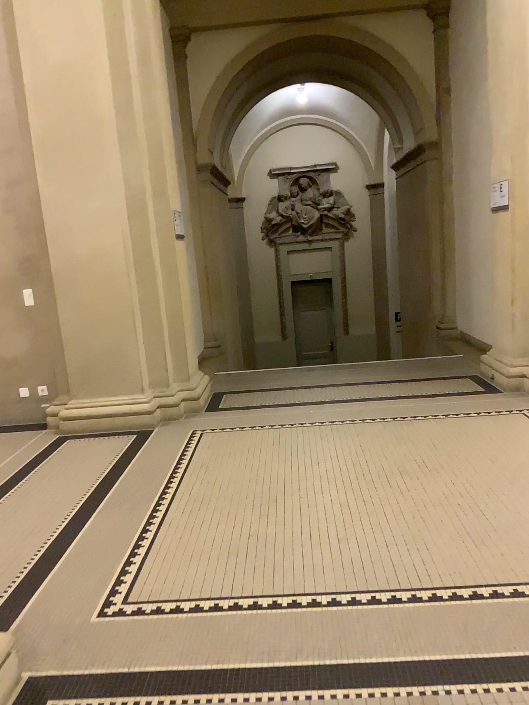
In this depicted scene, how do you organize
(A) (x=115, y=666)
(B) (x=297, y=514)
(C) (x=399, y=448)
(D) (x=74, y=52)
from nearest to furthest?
1. (A) (x=115, y=666)
2. (B) (x=297, y=514)
3. (C) (x=399, y=448)
4. (D) (x=74, y=52)

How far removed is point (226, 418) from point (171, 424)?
1.53 feet

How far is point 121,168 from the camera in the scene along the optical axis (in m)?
4.82

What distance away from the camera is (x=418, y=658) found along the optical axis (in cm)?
203

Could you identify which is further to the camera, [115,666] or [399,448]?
[399,448]

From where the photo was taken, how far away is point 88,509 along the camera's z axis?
3416mm

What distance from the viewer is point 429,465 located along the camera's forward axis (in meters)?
3.66

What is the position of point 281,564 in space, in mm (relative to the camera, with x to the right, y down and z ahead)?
(81, 1008, 2682)

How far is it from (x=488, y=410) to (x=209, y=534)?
2.65m

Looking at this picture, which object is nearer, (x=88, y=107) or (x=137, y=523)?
(x=137, y=523)

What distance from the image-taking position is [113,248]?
15.8ft

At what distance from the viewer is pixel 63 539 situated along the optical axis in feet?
10.1

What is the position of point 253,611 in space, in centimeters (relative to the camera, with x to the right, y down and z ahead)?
(-4, 108, 236)

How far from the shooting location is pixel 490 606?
7.39 ft

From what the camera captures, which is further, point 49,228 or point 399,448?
point 49,228

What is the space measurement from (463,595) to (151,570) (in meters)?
1.37

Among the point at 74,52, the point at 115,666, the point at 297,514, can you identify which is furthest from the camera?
the point at 74,52

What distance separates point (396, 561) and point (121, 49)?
441cm

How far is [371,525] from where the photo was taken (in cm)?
296

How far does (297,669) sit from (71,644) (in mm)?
869

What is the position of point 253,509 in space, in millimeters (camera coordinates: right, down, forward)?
(-55, 917, 3256)

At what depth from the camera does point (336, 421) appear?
4.72m

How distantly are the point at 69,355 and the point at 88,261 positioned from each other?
809 mm
